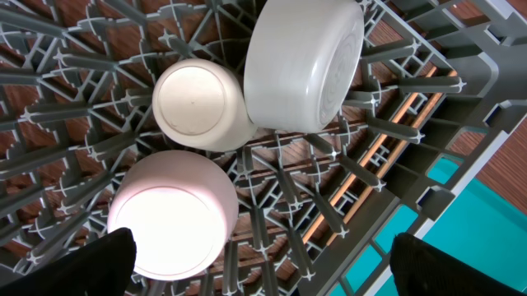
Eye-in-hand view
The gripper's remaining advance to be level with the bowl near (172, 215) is 3.8 inches.
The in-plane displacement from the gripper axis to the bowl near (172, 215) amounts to 2.9 inches left and 2.8 inches down.
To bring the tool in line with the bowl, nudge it left.
